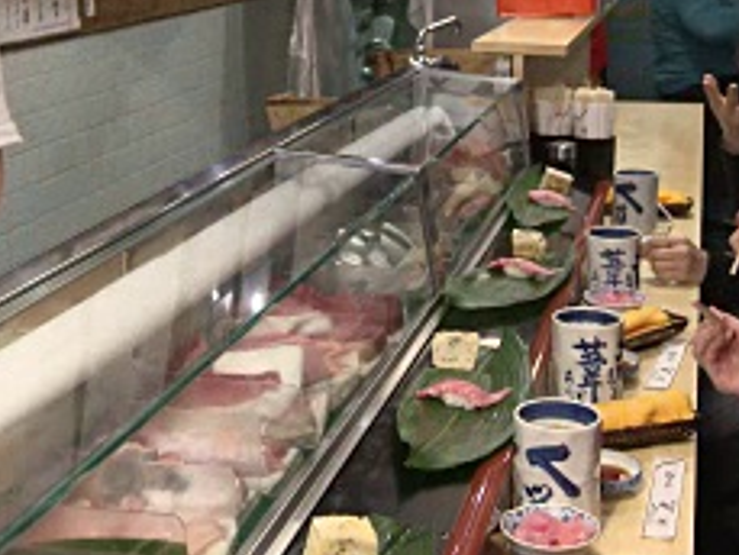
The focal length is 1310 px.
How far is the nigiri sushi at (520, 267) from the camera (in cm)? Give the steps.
Edges: (486, 264), (554, 273)
True span ≈ 13.2 cm
Span in pixels = √((554 - 486)² + (273 - 264)²) = 69 px
Distance from the camera = focal length × true span / span in pixels = 1310 × 13.2 / 69 = 250.6 cm
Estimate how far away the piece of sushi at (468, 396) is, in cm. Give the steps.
Edges: (415, 393), (510, 392)
True span ≈ 14.2 cm
Span in pixels = √((510 - 415)² + (393 - 392)²) = 95 px
Distance from the camera = focal length × true span / span in pixels = 1310 × 14.2 / 95 = 195.8 cm
